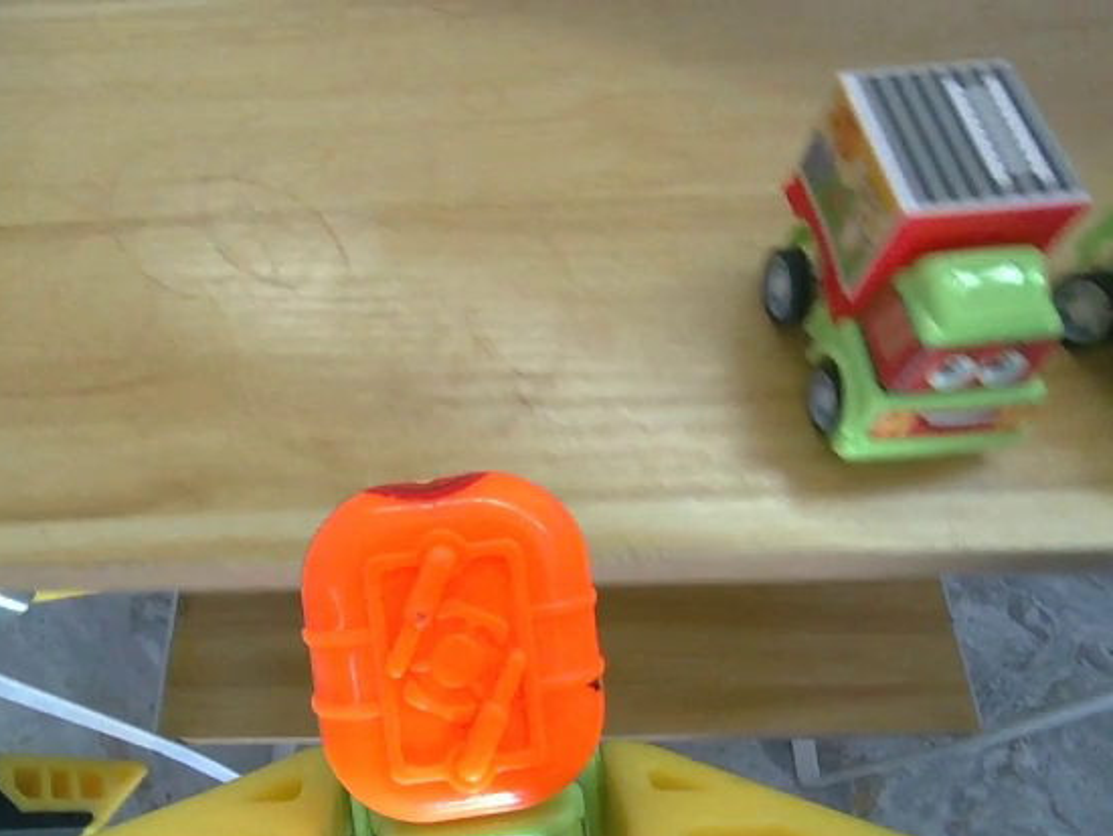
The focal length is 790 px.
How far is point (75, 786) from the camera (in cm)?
26.5
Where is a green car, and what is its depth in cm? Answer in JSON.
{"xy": [925, 375], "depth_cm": 11.1}
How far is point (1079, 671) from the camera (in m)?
0.438
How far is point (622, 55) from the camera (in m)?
0.174
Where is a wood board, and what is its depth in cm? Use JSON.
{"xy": [225, 264], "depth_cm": 15.1}
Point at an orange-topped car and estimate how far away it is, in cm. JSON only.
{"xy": [450, 596], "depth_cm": 7.0}
